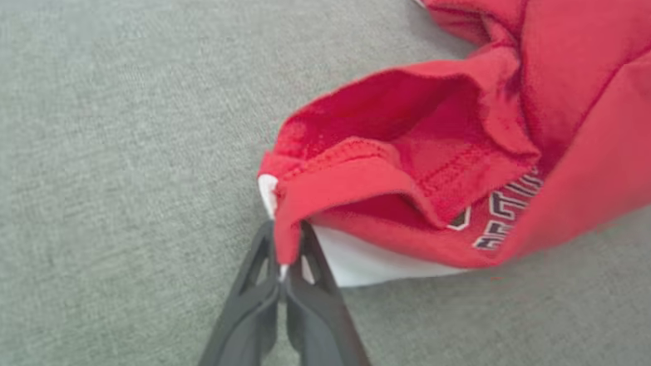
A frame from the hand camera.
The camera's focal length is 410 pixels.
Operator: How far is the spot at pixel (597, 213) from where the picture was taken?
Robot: 6.1 inches
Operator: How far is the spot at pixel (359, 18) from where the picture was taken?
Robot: 9.0 inches
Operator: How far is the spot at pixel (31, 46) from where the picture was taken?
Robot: 7.1 inches
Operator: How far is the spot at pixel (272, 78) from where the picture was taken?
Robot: 7.4 inches
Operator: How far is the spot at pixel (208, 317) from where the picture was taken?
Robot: 4.8 inches
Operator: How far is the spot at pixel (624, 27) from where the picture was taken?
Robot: 6.9 inches
